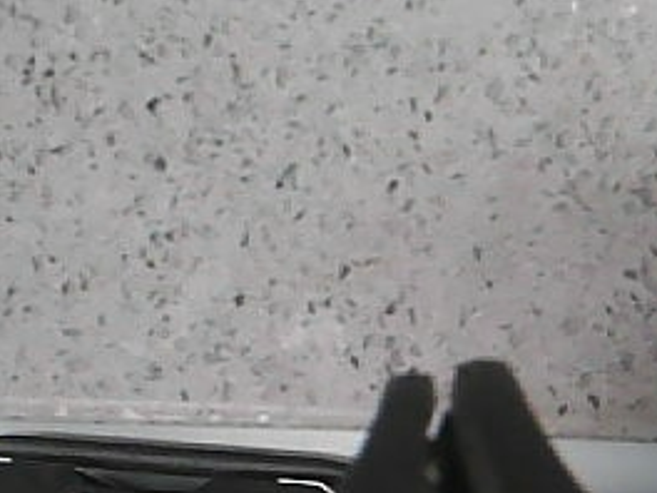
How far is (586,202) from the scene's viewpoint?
21.1 cm

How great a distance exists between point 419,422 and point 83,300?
0.423 ft

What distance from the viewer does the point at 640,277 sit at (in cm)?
20.8

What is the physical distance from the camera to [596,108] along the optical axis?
213 millimetres

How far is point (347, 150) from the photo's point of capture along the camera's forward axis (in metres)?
0.218

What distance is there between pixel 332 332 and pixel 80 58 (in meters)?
0.069

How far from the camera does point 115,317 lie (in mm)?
220

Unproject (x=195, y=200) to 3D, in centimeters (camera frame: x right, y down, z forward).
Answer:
(-2.3, -0.8, 22.1)

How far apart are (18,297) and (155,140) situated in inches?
1.40

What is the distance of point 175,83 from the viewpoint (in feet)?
0.736

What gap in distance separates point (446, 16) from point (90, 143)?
68 mm

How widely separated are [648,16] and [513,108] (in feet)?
0.098

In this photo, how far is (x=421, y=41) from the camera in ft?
0.720

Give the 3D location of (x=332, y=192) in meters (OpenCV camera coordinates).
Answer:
(0.001, -0.009, 0.218)

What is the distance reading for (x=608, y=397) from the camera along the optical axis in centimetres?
20.6

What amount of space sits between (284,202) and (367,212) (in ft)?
0.048

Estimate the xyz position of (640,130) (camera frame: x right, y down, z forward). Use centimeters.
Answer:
(5.5, -2.0, 21.2)

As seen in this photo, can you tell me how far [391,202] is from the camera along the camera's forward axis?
0.216 m
